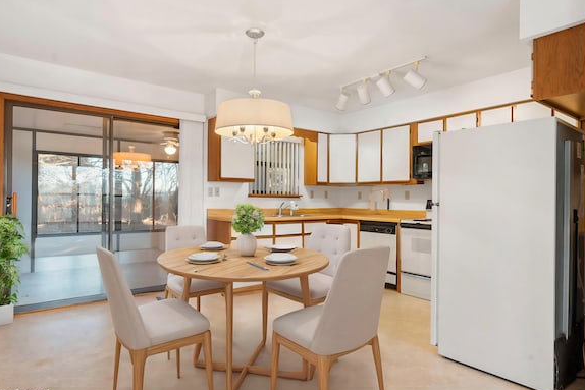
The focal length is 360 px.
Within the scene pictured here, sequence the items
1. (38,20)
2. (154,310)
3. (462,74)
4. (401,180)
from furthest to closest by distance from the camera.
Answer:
(401,180) > (462,74) > (38,20) > (154,310)

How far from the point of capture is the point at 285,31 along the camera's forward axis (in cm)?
283

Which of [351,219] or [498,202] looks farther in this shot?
[351,219]

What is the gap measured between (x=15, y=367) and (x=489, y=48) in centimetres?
441

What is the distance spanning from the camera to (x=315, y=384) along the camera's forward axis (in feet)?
7.19

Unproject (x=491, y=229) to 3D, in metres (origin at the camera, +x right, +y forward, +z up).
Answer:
(1.30, 2.36, -0.23)

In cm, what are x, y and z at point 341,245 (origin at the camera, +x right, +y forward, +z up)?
(40, 293, -42)

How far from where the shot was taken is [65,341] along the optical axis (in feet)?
8.98

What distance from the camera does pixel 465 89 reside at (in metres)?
4.09

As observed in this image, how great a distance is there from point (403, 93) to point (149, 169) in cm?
326

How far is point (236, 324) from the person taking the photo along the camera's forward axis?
3.17 metres

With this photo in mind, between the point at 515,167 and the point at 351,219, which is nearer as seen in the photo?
the point at 515,167

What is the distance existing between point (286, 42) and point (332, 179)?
2.61 m

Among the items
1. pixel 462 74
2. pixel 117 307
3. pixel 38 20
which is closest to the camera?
pixel 117 307

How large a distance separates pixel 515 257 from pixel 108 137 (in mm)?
3987

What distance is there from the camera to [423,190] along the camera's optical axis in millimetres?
4721

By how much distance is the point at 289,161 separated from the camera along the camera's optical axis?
17.1 ft

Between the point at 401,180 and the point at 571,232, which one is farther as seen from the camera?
the point at 401,180

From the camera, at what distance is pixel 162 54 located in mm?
3276

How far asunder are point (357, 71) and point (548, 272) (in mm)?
2502

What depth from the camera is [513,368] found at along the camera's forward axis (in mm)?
2242

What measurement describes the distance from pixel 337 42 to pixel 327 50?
18 centimetres

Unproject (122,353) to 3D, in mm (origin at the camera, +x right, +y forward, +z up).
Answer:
(-1233, 2534, -1154)
